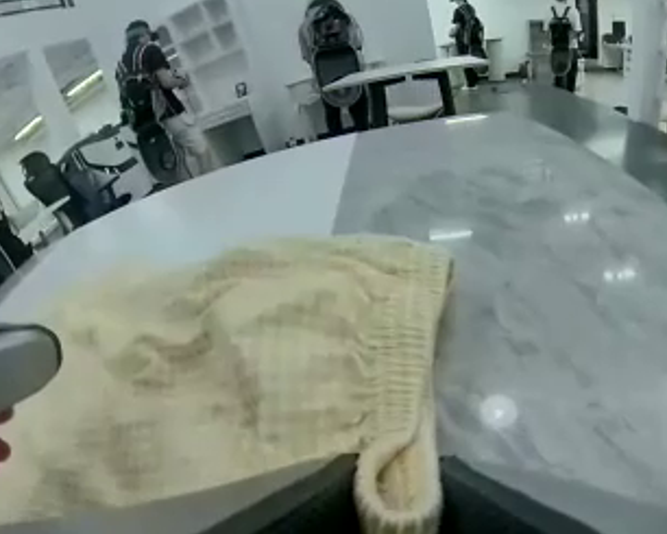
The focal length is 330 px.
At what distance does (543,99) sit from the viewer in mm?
3421

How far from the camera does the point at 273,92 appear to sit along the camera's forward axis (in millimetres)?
3521

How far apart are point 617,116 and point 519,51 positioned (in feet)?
9.212

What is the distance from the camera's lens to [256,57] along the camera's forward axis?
3.323 meters

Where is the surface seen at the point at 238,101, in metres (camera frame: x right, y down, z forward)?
(-1.038, -1.747, 3.370)

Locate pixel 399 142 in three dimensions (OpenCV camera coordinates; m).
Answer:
(0.082, -0.162, 0.410)

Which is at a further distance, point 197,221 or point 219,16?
point 219,16

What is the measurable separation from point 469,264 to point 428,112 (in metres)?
1.907

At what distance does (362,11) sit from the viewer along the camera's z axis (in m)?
2.971

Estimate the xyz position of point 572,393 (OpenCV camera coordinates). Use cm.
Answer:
(9.3, 5.0, 10.2)

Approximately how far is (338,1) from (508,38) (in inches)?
126.90

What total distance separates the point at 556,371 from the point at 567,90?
5.323m

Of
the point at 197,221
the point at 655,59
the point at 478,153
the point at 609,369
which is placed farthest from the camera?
the point at 655,59

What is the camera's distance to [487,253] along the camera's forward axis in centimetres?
18.7

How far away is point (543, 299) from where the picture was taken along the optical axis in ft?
0.474

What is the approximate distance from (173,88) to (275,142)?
149.6cm

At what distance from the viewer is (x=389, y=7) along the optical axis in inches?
114.48

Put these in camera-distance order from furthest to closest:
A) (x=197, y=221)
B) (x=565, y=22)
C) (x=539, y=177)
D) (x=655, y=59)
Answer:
1. (x=565, y=22)
2. (x=655, y=59)
3. (x=197, y=221)
4. (x=539, y=177)

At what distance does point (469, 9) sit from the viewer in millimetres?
3689

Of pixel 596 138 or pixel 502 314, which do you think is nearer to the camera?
pixel 502 314

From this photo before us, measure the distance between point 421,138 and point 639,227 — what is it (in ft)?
0.960

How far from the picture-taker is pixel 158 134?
7.983 ft

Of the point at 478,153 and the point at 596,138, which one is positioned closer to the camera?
the point at 478,153
